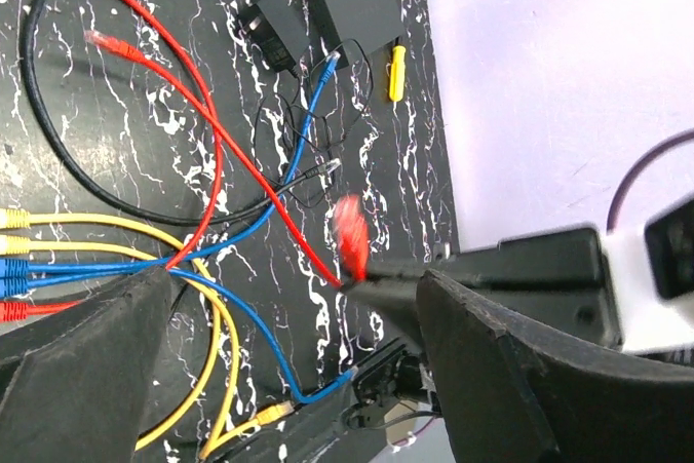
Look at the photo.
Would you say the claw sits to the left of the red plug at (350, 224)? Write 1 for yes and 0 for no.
1
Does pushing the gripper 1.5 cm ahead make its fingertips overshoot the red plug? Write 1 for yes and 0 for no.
0
